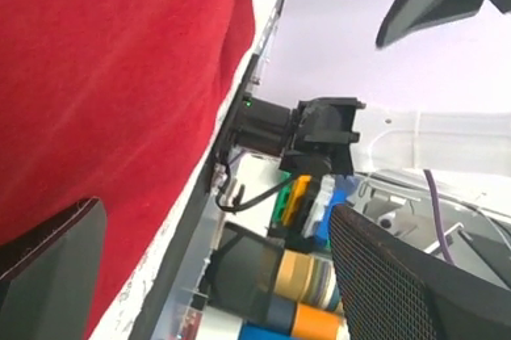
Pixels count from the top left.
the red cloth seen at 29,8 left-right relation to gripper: left
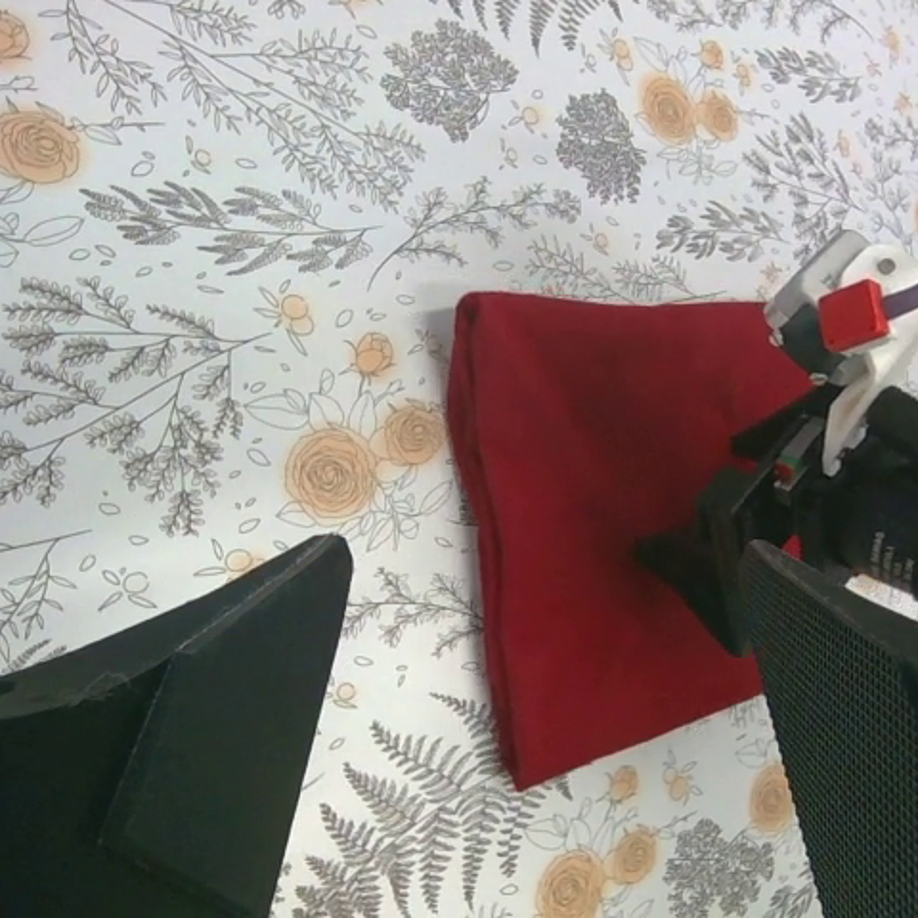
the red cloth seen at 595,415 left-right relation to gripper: right
